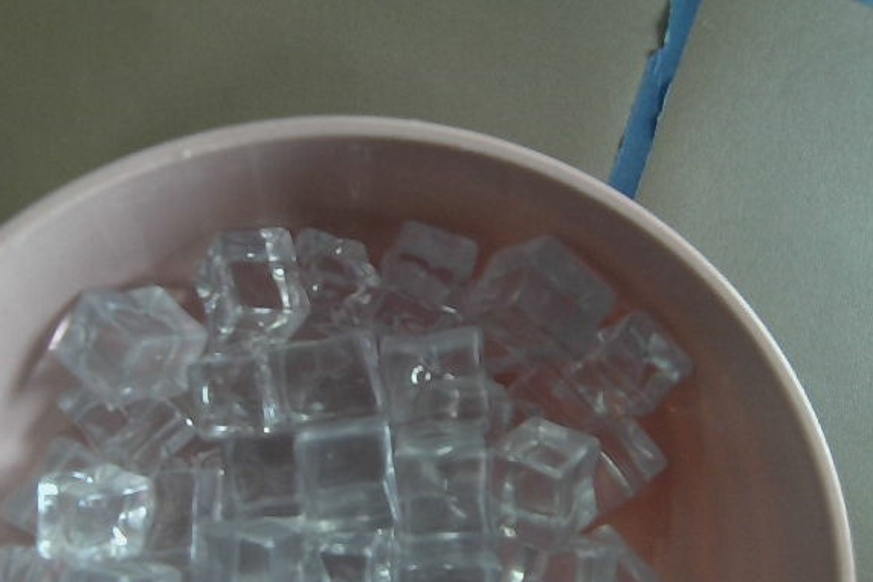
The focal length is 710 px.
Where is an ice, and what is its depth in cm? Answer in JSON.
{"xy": [130, 344], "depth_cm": 16.1}
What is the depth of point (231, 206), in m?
0.154
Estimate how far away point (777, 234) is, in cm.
24.0
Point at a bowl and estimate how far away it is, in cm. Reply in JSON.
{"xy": [740, 527], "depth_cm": 16.4}
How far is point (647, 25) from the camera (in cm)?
23.1
